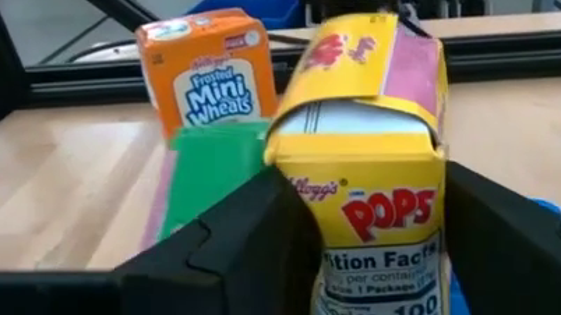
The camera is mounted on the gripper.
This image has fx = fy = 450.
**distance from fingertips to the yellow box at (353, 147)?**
Roughly 2.2 cm.

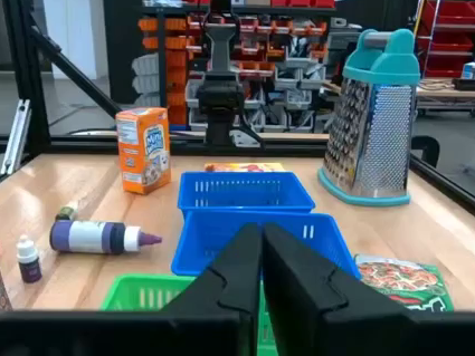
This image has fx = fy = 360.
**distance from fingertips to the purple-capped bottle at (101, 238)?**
Roughly 31.9 cm.

